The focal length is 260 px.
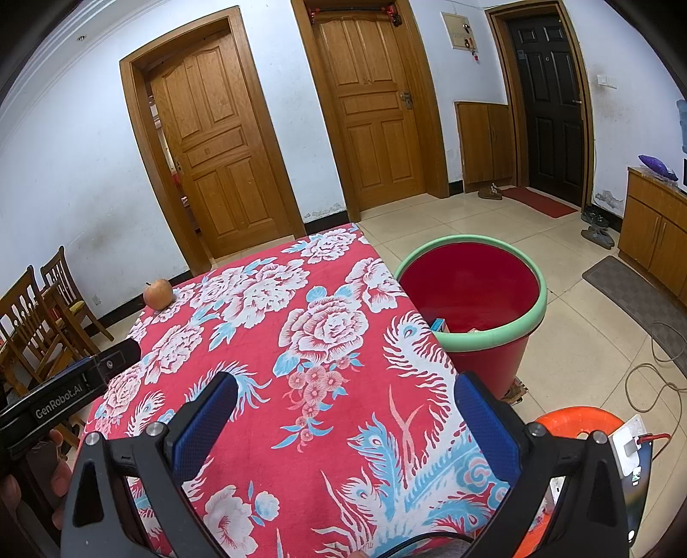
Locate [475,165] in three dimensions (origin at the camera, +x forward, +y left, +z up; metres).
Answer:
(2.031, -1.227, 1.249)

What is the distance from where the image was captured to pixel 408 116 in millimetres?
1886

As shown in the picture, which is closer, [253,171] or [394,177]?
[253,171]

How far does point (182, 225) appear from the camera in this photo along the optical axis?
1702 mm

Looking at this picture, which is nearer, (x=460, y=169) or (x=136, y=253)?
(x=136, y=253)

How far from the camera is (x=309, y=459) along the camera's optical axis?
18.9 centimetres

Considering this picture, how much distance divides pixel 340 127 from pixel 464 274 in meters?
1.855

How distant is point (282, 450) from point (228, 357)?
0.519 ft

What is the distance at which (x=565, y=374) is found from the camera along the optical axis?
641 millimetres

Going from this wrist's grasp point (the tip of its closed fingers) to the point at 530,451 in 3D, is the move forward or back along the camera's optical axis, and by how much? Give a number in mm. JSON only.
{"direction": "back", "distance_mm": 78}

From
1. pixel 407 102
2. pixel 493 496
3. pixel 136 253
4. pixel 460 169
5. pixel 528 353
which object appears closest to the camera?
pixel 493 496

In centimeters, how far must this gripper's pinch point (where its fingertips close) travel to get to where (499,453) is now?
8.3

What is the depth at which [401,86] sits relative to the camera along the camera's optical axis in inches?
67.14

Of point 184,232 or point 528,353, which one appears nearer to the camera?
point 528,353

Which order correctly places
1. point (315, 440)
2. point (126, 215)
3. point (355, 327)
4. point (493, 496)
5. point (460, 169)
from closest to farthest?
1. point (493, 496)
2. point (315, 440)
3. point (355, 327)
4. point (126, 215)
5. point (460, 169)

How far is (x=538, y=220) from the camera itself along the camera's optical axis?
1513mm

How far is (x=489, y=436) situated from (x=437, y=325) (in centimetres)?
46.4

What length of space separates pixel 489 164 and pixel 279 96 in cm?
197.6

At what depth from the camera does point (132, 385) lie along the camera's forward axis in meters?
0.300

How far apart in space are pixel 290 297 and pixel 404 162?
222.4 centimetres

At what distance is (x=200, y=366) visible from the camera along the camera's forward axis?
308mm

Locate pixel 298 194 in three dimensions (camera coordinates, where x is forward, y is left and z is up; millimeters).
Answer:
(1823, 342, 769)

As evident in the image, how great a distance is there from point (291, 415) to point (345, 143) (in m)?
2.132

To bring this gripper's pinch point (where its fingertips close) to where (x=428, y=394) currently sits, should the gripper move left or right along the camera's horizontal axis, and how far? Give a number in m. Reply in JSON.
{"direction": "right", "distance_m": 0.073}

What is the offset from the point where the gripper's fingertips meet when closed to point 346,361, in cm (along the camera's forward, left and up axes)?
(13.9, -0.1, -2.9)

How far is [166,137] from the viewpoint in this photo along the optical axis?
1491mm

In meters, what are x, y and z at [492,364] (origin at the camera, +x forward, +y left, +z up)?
(0.310, -0.201, -0.089)
